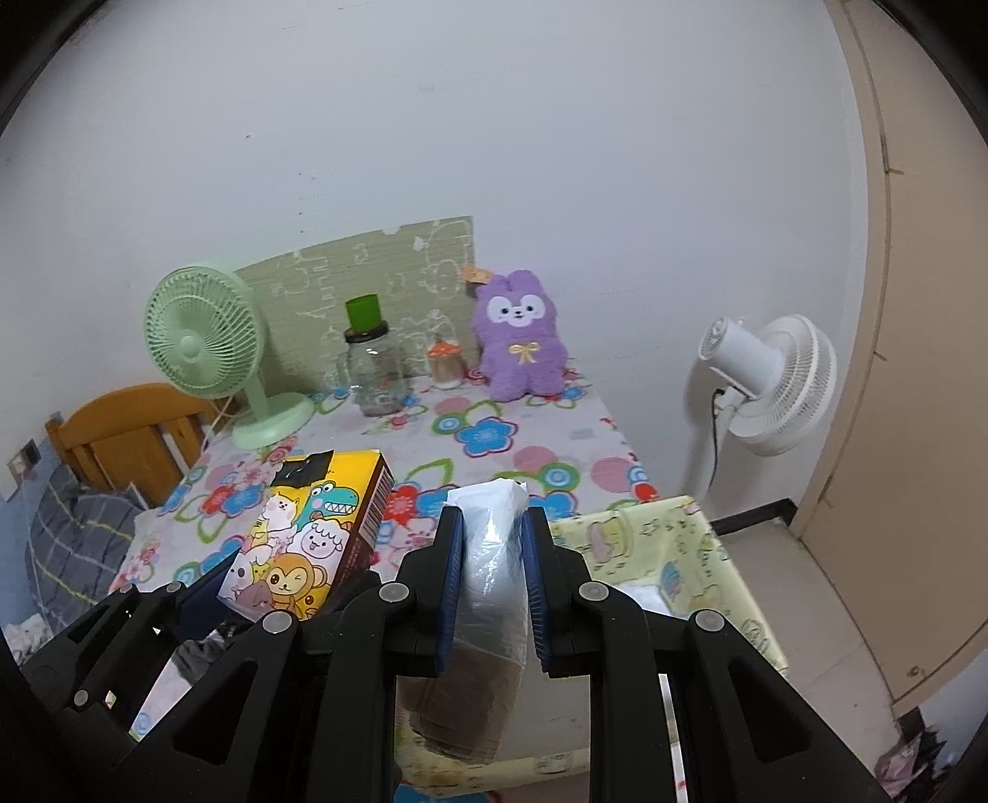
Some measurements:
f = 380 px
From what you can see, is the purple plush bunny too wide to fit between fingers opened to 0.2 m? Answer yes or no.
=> No.
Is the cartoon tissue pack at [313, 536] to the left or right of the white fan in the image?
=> Left.
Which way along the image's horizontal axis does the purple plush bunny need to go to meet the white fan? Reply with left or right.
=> Right.
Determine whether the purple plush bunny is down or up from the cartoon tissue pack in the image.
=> Up.
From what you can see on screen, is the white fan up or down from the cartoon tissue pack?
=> Up.
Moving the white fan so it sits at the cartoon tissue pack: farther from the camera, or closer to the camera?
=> Closer.
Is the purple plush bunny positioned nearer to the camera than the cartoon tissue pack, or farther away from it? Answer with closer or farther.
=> Farther.
